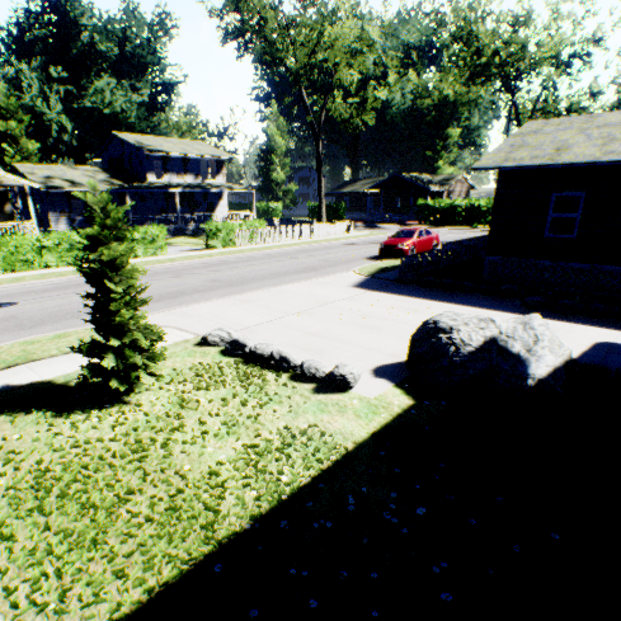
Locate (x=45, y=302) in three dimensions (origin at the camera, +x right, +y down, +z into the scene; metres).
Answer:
(-9.66, -0.22, 14.39)

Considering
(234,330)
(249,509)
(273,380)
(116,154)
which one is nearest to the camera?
(249,509)

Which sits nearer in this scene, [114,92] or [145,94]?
[114,92]

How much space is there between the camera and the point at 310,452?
5661 mm

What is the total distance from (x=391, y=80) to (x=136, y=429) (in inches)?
1712

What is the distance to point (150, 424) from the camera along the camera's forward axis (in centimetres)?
642

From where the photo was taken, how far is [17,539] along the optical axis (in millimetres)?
4017

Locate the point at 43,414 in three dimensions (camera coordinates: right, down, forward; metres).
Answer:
(-4.64, 1.82, 6.70)

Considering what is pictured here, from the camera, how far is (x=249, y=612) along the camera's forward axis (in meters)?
3.34

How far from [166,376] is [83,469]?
3.10 m

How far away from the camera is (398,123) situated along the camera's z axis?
7898 centimetres

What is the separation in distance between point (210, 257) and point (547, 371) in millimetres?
21420

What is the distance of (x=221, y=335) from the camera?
10.0m

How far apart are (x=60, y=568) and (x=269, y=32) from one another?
3917 cm

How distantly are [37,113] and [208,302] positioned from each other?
52458 millimetres

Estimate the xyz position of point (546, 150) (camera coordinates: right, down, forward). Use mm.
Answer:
(8715, -5831, 16167)

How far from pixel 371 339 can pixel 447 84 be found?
83834 millimetres

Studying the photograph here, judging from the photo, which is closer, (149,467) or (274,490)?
(274,490)

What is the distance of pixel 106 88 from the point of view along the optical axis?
161ft

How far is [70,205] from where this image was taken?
37472mm

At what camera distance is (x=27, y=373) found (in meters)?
8.09

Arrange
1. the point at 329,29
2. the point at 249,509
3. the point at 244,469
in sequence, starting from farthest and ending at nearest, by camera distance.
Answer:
the point at 329,29, the point at 244,469, the point at 249,509

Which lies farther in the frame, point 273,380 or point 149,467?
point 273,380
